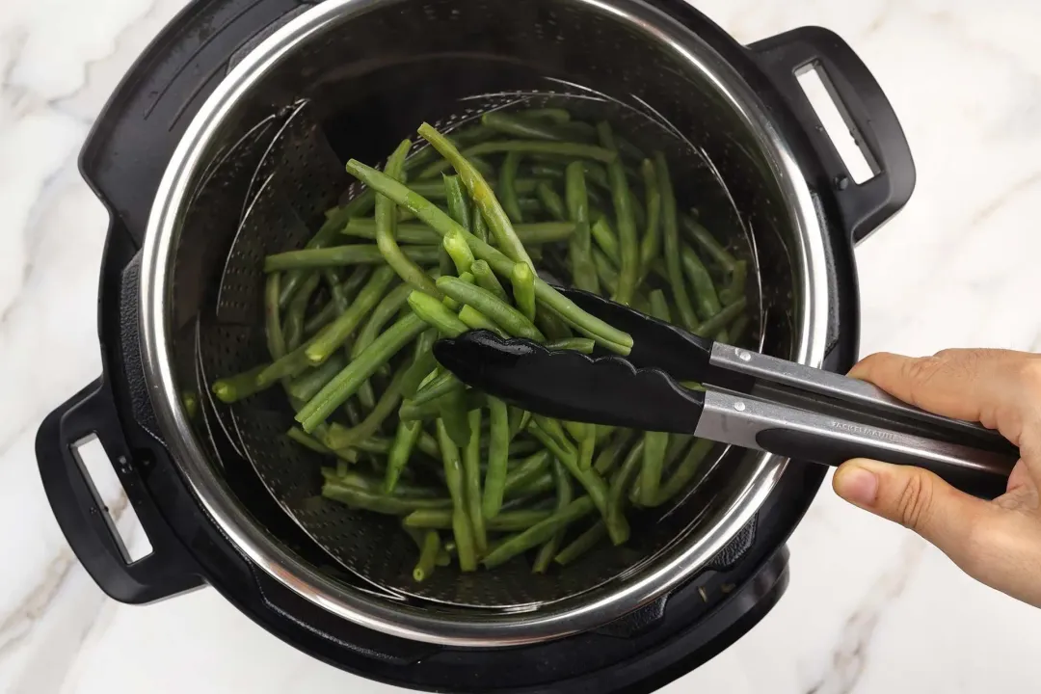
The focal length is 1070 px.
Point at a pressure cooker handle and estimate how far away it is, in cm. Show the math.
Position in the image: (93, 509)
Edge pixels: (62, 405), (155, 599)
Span in the image = sqrt((155 - 62)**2 + (599 - 405)**2) = 215 px
Physical span ~ 7.9 cm
Depth = focal length * physical span / span in the image = 1070 * 7.9 / 215 = 39.3 cm
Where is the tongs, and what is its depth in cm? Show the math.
Position in the image: (726, 401)
Edge pixels: (439, 342), (1017, 455)
Span in the image = sqrt((1017 - 439)**2 + (455 - 342)**2) = 589 px
Physical span ~ 18.4 cm
Depth = focal length * physical span / span in the image = 1070 * 18.4 / 589 = 33.4 cm
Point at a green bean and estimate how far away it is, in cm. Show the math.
Position in the image: (494, 259)
Edge pixels: (349, 161), (629, 349)
Span in the image = sqrt((629 - 349)**2 + (349 - 161)**2) = 337 px
Physical span ~ 11.4 cm
Depth = focal length * physical span / span in the image = 1070 * 11.4 / 337 = 36.2 cm
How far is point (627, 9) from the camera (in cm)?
37.9
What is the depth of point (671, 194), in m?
0.436
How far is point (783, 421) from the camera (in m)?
0.324
